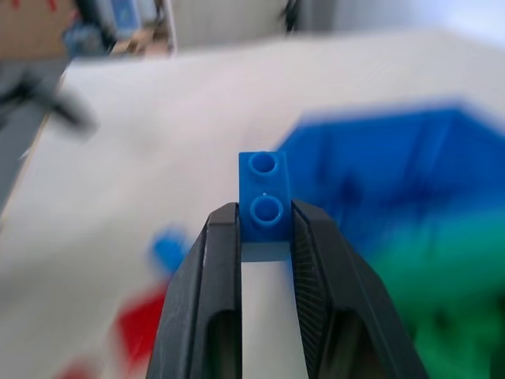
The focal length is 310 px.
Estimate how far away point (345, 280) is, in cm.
6.2
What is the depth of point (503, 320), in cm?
17.3
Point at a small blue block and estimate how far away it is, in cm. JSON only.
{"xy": [263, 179], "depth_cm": 10.2}
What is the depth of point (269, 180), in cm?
10.2
